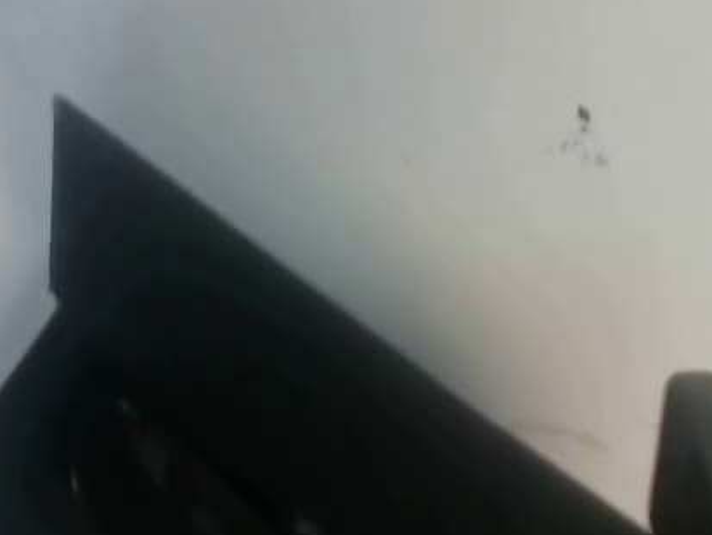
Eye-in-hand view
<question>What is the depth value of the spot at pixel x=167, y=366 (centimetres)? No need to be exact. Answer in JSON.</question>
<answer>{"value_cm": 26}</answer>
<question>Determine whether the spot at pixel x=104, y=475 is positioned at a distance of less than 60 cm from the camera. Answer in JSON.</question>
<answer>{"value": true}</answer>
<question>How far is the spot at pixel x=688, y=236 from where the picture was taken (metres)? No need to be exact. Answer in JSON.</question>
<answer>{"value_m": 0.27}</answer>
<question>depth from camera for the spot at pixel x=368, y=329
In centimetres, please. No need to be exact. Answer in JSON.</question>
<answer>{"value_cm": 27}</answer>
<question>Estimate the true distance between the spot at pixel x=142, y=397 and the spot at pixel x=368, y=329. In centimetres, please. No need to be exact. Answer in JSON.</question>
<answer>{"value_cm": 6}</answer>
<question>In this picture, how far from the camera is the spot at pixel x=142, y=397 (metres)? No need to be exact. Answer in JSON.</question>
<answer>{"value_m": 0.26}</answer>
